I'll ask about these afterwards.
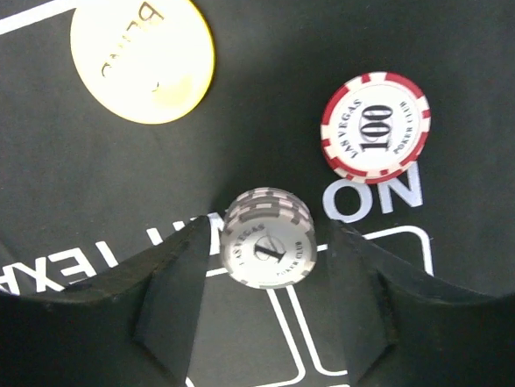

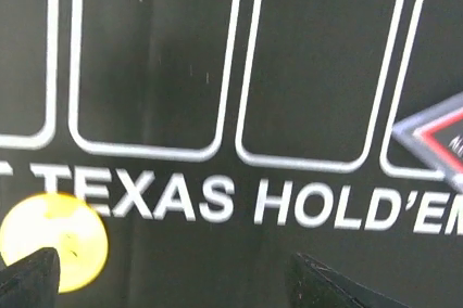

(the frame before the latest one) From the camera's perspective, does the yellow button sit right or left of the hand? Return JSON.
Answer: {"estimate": "left"}
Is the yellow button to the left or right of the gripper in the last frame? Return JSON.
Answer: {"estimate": "left"}
